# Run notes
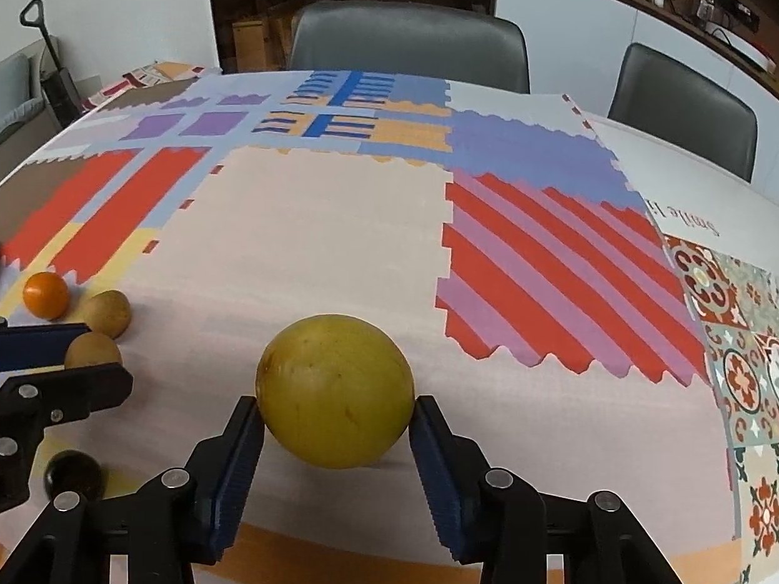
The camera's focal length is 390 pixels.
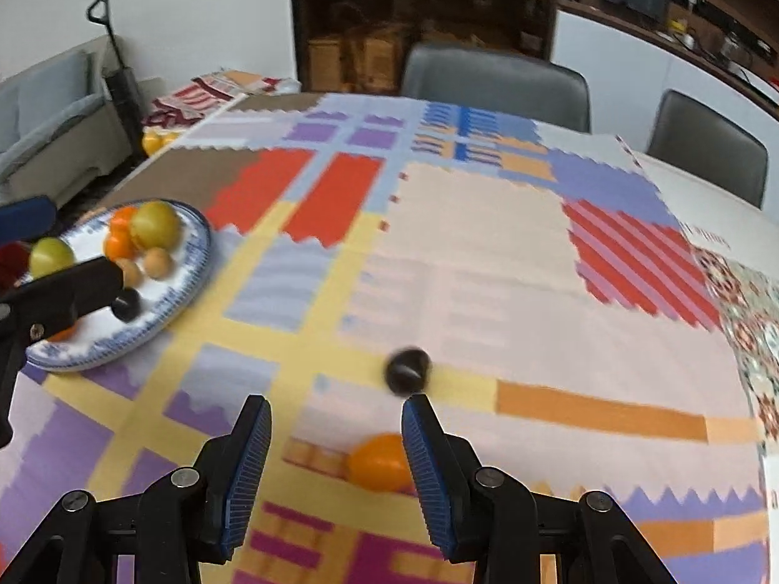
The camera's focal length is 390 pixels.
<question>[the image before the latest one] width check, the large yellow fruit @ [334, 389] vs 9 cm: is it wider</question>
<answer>no</answer>
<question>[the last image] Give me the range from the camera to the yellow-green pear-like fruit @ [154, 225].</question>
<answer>It's about 29.8 cm away.</answer>
